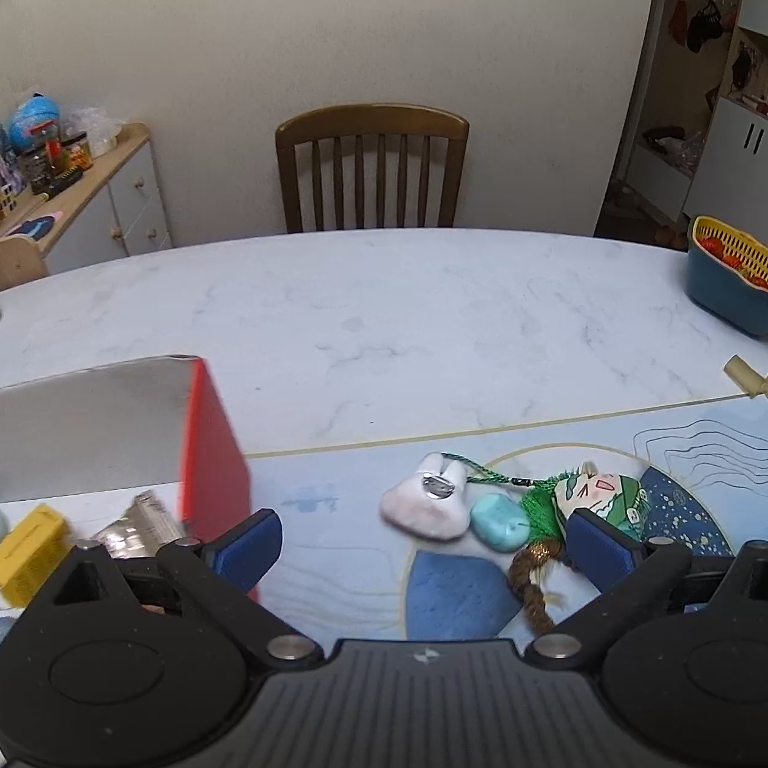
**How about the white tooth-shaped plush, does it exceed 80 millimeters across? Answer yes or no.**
No.

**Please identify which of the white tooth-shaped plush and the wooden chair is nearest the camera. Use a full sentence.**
When the white tooth-shaped plush and the wooden chair are compared by distance to the camera, the closer is the white tooth-shaped plush.

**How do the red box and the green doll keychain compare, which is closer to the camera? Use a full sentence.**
Comparing the red box and the green doll keychain, the smaller distance from the camera belongs to the red box.

